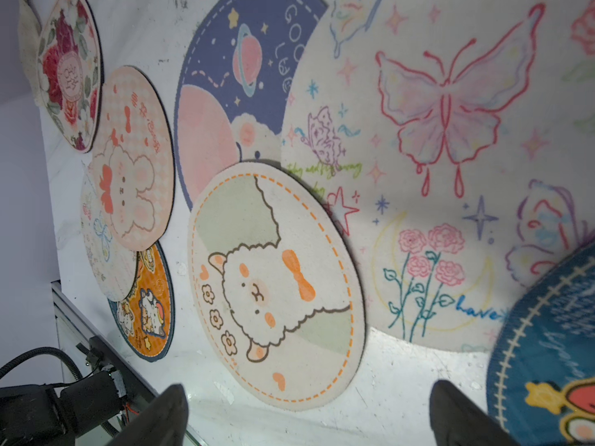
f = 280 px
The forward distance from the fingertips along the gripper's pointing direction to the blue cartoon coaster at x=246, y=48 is 6.4 in.
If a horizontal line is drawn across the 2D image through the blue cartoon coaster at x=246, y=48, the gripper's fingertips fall below it.
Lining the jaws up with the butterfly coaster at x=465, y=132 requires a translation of 2.8 in right and 2.9 in up.
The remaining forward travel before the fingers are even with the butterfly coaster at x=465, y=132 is 2.8 in.
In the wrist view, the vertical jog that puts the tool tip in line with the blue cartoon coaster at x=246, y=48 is 4.5 in up.
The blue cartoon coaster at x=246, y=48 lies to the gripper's left.
